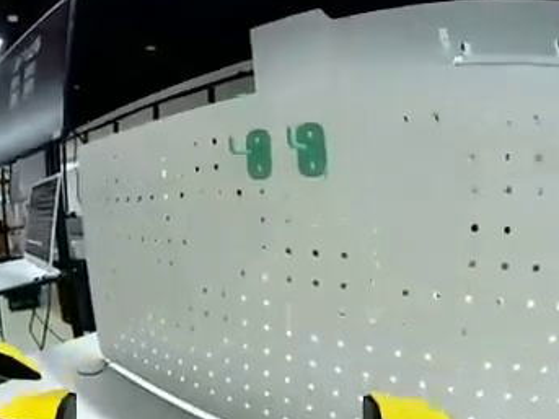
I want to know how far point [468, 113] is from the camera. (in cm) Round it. 21 centimeters
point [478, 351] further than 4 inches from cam yes
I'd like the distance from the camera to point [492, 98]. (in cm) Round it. 20 centimeters
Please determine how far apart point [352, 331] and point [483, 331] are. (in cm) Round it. 11 centimeters
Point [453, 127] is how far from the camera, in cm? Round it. 22 centimeters
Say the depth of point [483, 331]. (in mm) 216 millimeters
